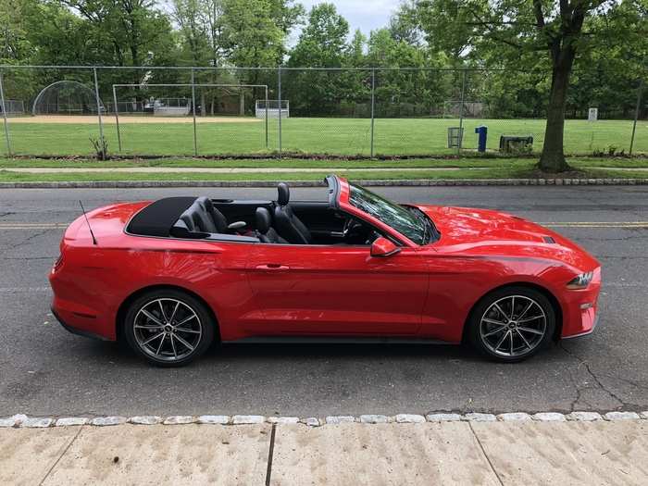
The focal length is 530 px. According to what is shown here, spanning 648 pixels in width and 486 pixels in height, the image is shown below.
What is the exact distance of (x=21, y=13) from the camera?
62250mm

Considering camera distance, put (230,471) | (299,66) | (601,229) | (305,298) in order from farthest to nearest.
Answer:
(299,66) > (601,229) > (305,298) > (230,471)

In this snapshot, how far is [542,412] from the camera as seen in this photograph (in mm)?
3453

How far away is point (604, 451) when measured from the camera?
3006 millimetres

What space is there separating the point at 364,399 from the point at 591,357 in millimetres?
2014

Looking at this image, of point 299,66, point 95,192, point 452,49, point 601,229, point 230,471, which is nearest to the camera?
point 230,471

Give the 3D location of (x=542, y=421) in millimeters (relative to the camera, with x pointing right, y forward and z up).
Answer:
(1375, 3305, -1122)

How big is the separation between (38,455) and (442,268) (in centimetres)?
284

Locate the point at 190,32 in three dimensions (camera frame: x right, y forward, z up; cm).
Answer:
(-1717, 6750, 2697)

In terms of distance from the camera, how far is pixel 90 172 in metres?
15.1

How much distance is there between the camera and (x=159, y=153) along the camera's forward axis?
766 inches

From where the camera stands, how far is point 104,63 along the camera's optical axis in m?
65.1

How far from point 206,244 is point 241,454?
1597 mm

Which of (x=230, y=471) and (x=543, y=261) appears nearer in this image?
(x=230, y=471)

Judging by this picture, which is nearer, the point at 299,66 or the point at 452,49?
the point at 452,49

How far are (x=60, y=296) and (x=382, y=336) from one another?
2512 mm

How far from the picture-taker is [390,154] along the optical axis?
19938 mm

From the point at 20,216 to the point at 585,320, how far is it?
31.3 feet

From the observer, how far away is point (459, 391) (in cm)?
373

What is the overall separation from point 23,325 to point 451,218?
409cm

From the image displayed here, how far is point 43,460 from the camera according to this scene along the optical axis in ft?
9.48

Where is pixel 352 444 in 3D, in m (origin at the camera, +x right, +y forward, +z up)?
(0.16, 3.04, -1.17)
